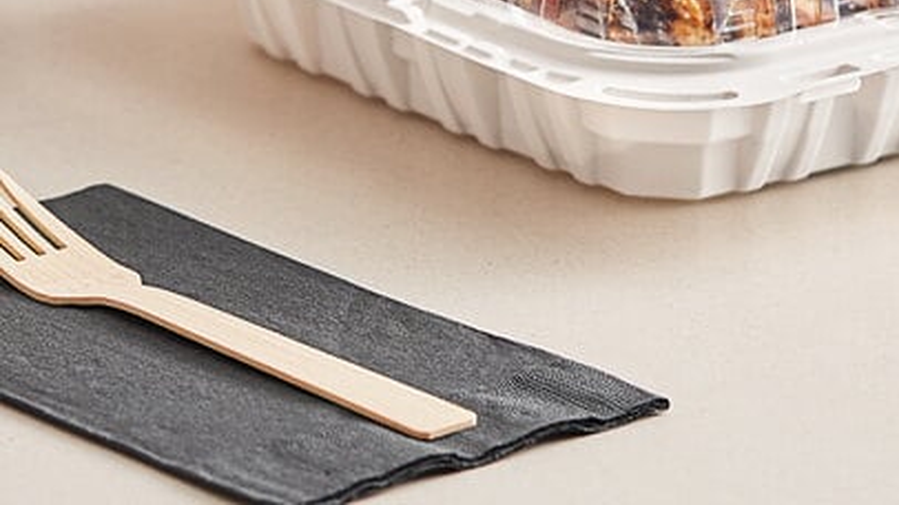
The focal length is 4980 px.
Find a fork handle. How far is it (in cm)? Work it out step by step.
Pixel: (297, 364)
Edge pixels: (116, 293), (470, 426)
Apparent size = sqrt((470 - 116)^2 + (426 - 293)^2) = 378 px
Physical size ≈ 9.0 cm
Depth = focal length * physical size / apparent size = 4980 * 9.0 / 378 = 118.6 cm
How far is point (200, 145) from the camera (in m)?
1.331
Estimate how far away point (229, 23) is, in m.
1.413
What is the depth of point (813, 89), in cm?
124.9
